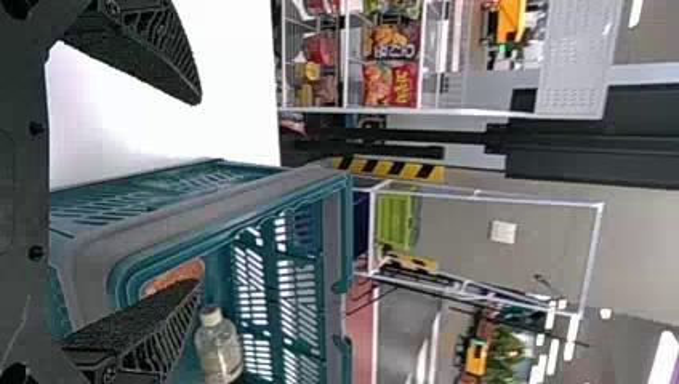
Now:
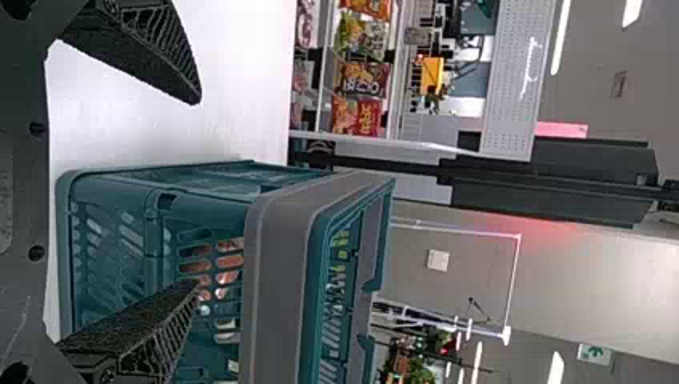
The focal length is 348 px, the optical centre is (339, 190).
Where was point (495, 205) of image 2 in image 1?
[558, 173]
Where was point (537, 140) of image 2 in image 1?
[614, 91]
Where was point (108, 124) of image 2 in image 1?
hidden
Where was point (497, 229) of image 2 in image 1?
[573, 197]
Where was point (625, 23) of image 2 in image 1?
out of view
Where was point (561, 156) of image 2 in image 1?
[646, 109]
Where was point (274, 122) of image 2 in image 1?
[255, 113]
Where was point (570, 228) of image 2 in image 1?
[673, 193]
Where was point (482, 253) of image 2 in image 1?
[555, 224]
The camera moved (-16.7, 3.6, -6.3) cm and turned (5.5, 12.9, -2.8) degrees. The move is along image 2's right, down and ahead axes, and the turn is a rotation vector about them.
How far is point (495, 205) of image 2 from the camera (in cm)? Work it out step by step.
Same point in image 1: (558, 173)
Lens distortion: small
Without the rotation = (558, 173) rotated by (-5.5, -12.9, 2.8) degrees = (461, 214)
Parallax in x = 461 − 495 = -34 px
Pixels from centre = 461 − 339 = 122 px
Depth = (focal length × move right − pixels from centre × move ahead) ÷ parallax = (348 × (-16.7) − 122 × (-6.3)) ÷ (-34) = (-5811.6 − (-768.6)) ÷ (-34) = -5043 ÷ (-34) = 148.3 cm
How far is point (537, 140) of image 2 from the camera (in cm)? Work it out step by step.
Same point in image 1: (614, 91)
Lens distortion: small
Without the rotation = (614, 91) rotated by (-5.5, -12.9, 2.8) degrees = (504, 147)
Parallax in x = 504 − 537 = -33 px
Pixels from centre = 504 − 339 = 165 px
Depth = (focal length × move right − pixels from centre × move ahead) ÷ parallax = (348 × (-16.7) − 165 × (-6.3)) ÷ (-33) = (-5811.6 − (-1039.5)) ÷ (-33) = -4772.1 ÷ (-33) = 144.6 cm
